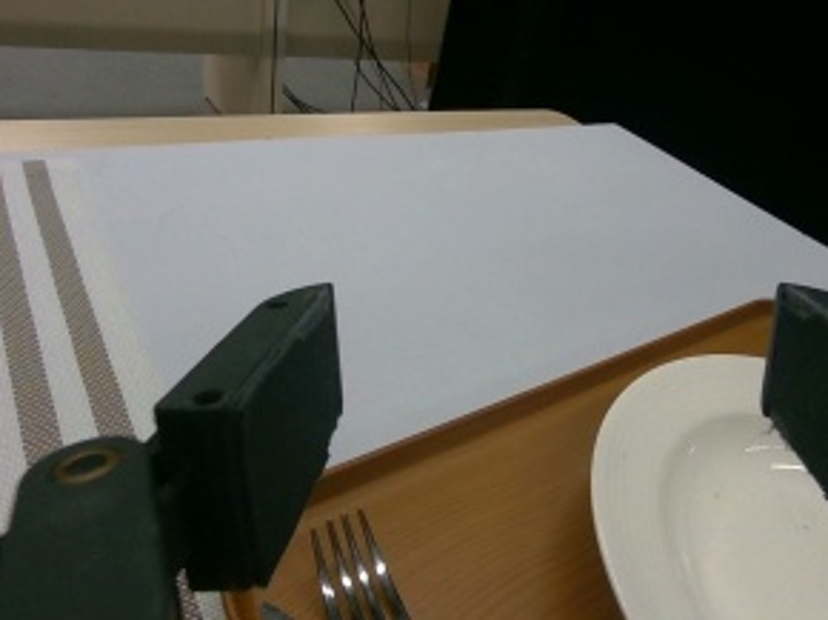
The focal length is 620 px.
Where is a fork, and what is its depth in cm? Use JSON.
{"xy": [352, 575], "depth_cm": 20.5}
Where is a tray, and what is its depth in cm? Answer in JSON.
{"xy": [469, 492], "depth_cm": 24.5}
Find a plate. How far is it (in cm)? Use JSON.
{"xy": [732, 544], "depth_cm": 25.0}
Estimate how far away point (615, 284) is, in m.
0.42
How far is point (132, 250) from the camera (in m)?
0.32
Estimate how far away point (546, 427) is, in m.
0.28
